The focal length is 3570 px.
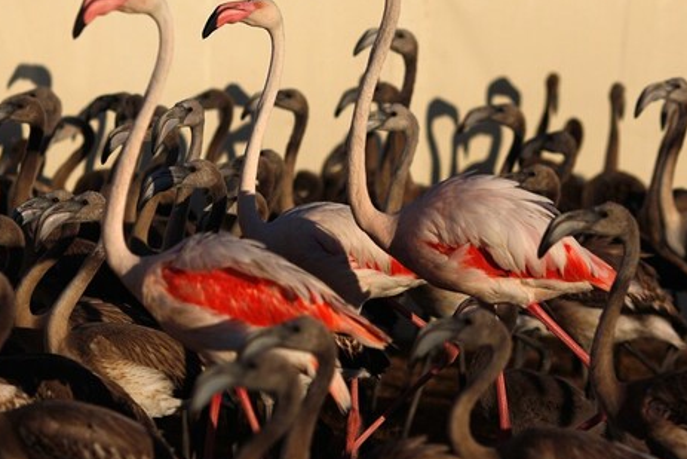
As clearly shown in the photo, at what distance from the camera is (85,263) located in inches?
681

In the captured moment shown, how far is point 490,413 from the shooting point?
17.5 metres

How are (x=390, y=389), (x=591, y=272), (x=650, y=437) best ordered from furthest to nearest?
(x=390, y=389), (x=591, y=272), (x=650, y=437)

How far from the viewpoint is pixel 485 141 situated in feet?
88.8

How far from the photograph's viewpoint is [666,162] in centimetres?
2241

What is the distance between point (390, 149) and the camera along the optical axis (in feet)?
82.4

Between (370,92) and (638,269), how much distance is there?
293 cm

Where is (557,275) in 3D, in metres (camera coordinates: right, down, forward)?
(1.05, 0.23, 17.59)

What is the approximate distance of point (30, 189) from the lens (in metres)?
22.2

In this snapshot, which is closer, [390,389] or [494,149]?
[390,389]

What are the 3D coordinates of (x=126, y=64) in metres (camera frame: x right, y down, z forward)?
(-1.54, -1.17, 25.28)

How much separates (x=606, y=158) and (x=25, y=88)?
4.53m

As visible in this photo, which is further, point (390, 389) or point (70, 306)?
point (390, 389)

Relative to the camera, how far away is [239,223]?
60.0 ft

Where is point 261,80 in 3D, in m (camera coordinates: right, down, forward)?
(-0.59, -1.07, 25.64)

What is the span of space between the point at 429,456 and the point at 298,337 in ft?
2.16

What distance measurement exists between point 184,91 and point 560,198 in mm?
3110

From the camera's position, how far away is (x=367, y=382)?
66.3 ft

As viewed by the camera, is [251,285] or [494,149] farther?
[494,149]

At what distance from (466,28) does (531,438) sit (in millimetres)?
13140

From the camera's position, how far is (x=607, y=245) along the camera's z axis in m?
20.1

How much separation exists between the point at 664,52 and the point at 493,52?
1295mm

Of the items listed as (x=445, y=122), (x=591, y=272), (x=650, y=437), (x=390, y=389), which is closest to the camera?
(x=650, y=437)
